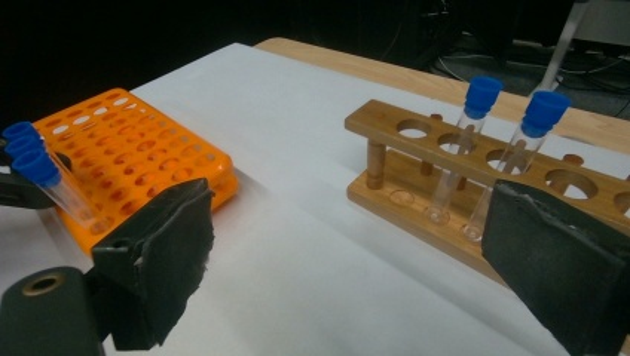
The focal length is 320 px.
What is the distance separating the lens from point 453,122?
14.03 inches

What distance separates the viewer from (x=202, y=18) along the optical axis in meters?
1.203

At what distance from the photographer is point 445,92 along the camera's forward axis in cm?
44.3

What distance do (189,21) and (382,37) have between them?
85.1 cm

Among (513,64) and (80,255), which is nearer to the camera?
(80,255)

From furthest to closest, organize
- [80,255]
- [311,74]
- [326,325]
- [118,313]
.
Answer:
1. [311,74]
2. [80,255]
3. [326,325]
4. [118,313]

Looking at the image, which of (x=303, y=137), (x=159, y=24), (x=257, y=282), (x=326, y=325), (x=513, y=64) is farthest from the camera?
(x=513, y=64)

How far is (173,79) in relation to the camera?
0.521m

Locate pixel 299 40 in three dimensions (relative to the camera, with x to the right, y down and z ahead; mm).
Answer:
(-71, -676, 1576)

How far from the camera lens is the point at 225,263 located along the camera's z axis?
25.4 cm

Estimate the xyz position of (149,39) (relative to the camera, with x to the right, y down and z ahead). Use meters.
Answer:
(-0.549, -0.465, 1.069)

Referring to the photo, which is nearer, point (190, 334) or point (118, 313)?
point (118, 313)

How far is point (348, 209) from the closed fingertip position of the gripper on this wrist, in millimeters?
171

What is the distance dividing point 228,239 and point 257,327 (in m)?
0.081

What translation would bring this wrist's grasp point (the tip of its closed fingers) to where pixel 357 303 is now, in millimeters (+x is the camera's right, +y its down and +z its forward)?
(21, 77, 107)

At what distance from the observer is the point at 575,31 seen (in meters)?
1.280

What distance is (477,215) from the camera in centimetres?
21.6

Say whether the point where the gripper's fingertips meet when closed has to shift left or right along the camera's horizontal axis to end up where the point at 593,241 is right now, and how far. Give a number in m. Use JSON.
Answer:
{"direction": "right", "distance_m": 0.044}

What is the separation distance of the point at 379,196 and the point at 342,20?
4.629 feet

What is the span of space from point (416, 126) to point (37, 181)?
0.777 ft

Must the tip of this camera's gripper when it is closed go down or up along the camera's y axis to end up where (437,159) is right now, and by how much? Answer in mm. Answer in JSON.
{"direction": "up", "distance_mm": 20}

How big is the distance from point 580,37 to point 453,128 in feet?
5.189

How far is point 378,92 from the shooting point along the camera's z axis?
0.420 m

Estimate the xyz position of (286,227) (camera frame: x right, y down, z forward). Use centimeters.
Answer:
(-2.4, 4.2, 27.4)

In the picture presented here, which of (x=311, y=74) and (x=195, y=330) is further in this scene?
(x=311, y=74)

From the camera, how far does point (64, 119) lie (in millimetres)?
354

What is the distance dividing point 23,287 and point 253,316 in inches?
7.09
